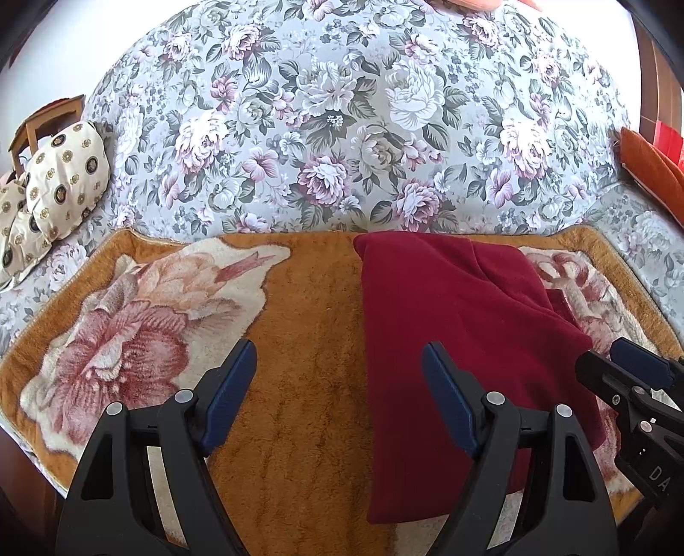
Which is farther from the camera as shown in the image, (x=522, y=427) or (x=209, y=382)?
(x=209, y=382)

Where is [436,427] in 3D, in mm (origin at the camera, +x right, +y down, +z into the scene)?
(59, 89, 134)

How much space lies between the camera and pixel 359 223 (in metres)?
0.427

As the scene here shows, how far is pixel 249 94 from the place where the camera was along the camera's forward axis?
14.55 inches

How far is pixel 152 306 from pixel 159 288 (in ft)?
0.168

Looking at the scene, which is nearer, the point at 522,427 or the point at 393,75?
the point at 522,427

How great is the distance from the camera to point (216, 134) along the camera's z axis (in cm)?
39.2

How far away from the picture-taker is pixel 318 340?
0.834ft

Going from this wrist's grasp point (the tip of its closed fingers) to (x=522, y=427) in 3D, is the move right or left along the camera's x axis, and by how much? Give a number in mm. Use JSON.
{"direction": "right", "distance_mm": 58}

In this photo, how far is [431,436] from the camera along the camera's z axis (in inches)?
5.14

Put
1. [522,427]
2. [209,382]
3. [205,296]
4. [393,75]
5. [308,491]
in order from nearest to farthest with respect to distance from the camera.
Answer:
[522,427] → [209,382] → [308,491] → [205,296] → [393,75]

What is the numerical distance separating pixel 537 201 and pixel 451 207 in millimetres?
180

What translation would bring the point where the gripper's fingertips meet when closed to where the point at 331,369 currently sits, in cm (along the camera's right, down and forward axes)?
(-0.6, 4.5, 9.5)

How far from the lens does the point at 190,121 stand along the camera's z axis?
0.382 m

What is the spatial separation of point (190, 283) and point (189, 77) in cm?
41.4

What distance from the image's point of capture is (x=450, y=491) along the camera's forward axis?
0.295ft

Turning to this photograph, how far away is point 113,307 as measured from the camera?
296mm

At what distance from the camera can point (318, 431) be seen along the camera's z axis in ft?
0.588

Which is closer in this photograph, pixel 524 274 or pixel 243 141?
pixel 524 274

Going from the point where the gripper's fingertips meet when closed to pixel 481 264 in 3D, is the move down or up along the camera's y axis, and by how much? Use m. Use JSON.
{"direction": "up", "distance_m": 0.049}

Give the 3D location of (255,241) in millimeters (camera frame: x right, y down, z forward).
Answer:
(-138, -64, 417)

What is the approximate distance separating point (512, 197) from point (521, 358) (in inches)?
14.07

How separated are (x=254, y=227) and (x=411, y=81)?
1.248 ft

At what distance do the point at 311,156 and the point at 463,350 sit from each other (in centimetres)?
35.9

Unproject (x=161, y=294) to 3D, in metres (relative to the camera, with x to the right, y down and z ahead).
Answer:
(-0.256, 0.020, 0.320)

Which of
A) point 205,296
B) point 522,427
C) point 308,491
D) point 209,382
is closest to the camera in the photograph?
point 522,427

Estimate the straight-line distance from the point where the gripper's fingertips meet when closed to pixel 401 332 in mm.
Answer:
66
